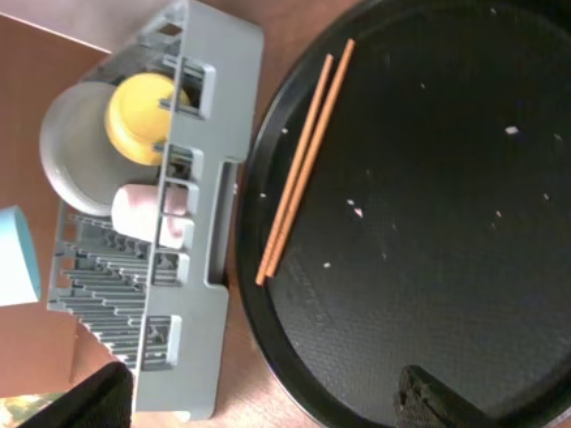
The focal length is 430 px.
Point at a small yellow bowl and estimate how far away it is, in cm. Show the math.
Position in the image: (138, 120)
Edge pixels: (134, 161), (142, 74)
Apparent size = √((142 - 134)² + (161 - 74)²) = 87 px
Real size ≈ 10.8 cm
Depth = focal length · real size / apparent size = 430 · 10.8 / 87 = 53.4 cm
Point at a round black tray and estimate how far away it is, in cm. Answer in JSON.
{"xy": [475, 268], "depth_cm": 28.1}
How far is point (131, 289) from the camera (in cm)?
69.8
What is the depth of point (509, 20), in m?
0.28
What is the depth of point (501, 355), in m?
0.26
